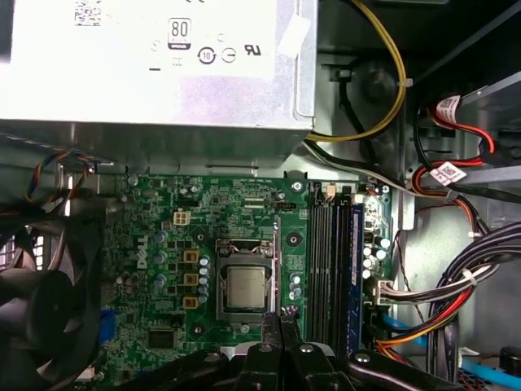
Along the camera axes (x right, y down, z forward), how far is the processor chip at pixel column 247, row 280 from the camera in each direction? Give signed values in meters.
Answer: (-0.010, 0.064, 0.255)
